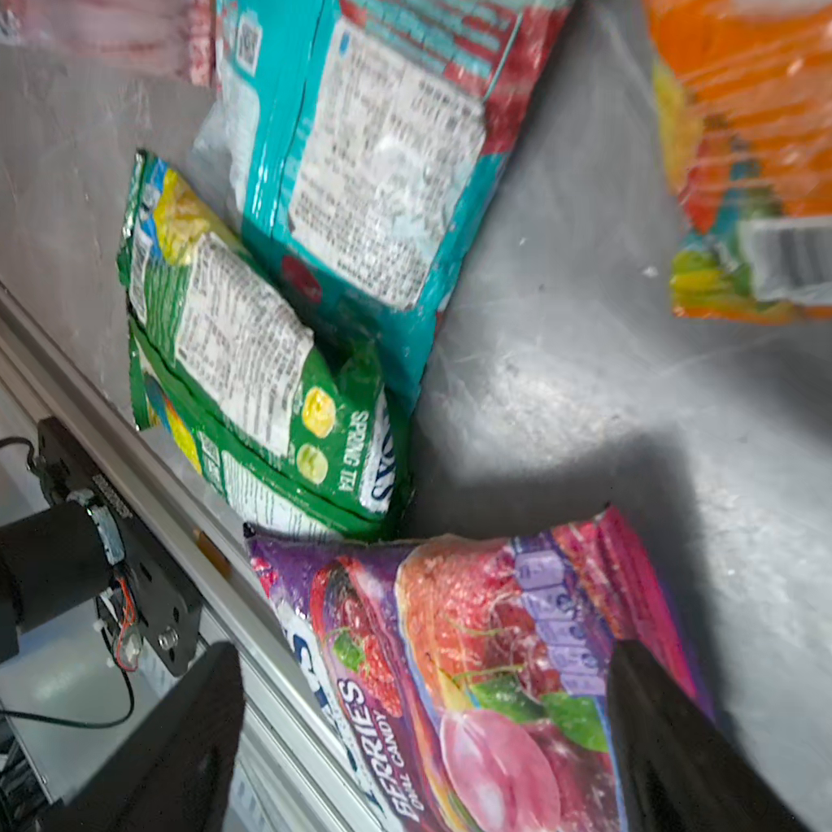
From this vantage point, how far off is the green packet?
roughly 16.9 cm
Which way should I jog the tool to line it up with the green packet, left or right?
left
